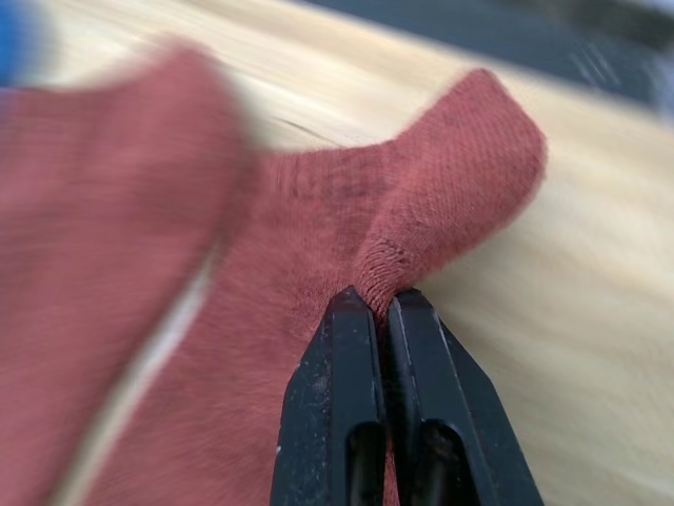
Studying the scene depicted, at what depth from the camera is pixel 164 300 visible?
0.398ft

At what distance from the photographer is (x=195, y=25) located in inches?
6.40

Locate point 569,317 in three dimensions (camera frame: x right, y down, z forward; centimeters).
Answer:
(6.4, 1.8, 11.2)

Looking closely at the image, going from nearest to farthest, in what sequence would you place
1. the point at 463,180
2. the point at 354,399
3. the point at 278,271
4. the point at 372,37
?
1. the point at 354,399
2. the point at 463,180
3. the point at 278,271
4. the point at 372,37

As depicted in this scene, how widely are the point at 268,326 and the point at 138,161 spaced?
7.0 cm

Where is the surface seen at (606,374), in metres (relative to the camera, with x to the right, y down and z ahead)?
(0.071, 0.033, 0.108)

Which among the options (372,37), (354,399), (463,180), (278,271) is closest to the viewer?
(354,399)

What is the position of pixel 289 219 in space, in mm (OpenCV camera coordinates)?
(-14, -9, 120)

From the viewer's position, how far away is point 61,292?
128 millimetres

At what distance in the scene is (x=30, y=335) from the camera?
125 millimetres

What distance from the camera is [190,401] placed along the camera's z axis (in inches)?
4.34

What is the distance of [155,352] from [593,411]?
0.395ft

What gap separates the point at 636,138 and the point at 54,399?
192mm

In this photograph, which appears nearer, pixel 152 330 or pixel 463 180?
pixel 463 180

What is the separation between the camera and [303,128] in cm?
14.1

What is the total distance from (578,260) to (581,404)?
0.04 metres

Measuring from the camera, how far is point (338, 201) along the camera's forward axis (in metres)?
0.11

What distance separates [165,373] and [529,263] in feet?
0.35

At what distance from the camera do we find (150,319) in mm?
121

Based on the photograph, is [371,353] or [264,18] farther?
[264,18]

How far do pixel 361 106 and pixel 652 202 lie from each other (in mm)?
94

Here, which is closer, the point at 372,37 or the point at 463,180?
the point at 463,180

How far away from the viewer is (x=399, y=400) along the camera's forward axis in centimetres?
6.7
